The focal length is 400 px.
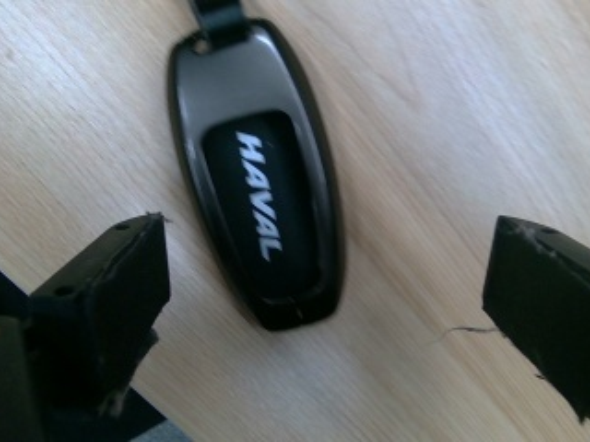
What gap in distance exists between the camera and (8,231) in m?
0.126

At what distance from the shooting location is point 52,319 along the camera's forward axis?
0.062 meters

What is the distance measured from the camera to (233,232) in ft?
0.380

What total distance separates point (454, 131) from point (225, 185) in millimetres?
75

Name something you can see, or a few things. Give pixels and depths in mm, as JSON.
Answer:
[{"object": "black key fob", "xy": [257, 185], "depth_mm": 113}]

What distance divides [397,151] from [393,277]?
43 millimetres

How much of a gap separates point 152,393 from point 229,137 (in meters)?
0.098

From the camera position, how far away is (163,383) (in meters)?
0.143

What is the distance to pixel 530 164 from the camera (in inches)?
5.26

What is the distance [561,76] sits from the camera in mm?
127

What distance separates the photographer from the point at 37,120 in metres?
0.120

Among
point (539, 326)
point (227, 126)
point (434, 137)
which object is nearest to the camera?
point (539, 326)

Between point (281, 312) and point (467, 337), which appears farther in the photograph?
point (467, 337)

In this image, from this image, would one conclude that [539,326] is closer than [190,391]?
Yes

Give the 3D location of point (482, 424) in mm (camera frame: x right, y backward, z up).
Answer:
(75, -159, -81)

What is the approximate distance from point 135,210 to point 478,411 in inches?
5.87

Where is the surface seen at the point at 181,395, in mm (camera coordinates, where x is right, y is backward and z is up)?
(-41, -145, -63)

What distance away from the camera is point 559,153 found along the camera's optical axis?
0.133 metres
